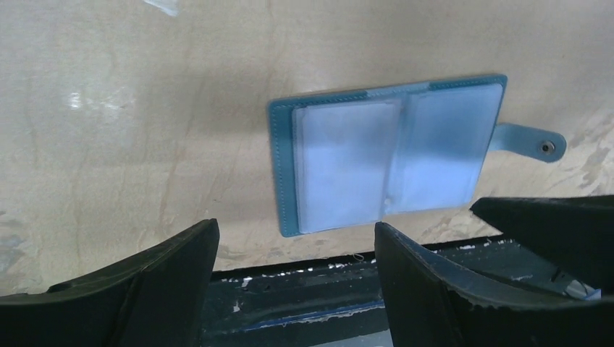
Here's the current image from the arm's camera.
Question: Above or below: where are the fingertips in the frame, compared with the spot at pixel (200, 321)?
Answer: The fingertips appear above the spot at pixel (200, 321) in the frame.

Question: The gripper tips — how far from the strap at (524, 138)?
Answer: The gap is 18.5 cm.

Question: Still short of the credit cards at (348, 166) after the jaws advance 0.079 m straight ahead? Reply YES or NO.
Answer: NO.

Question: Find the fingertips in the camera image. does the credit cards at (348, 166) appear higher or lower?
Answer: In the camera image, the credit cards at (348, 166) appears higher than the fingertips.

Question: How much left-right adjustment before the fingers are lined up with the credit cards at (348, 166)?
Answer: From here, 3.2 cm to the right.

